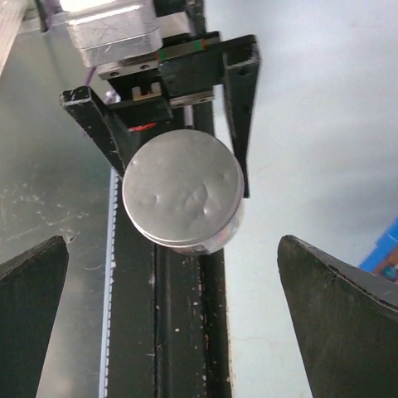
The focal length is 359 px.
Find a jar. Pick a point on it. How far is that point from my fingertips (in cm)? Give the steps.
Where the fingertips would meet: pixel (170, 242), depth ≈ 14.9 cm
Jar: pixel (183, 187), depth ≈ 24.2 cm
Forward = object depth - fingertip depth = 24.2 - 14.9 = 9.3 cm
Right of the fingertips ≈ 0.8 cm
Down from the fingertips ≈ -2.6 cm
Straight-line distance = √(forward² + right² + down²) = √(9.3² + 0.8² + (-2.6)²) = 9.7 cm
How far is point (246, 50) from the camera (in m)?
0.208
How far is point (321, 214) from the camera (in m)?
0.458
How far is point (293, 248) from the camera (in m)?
0.128
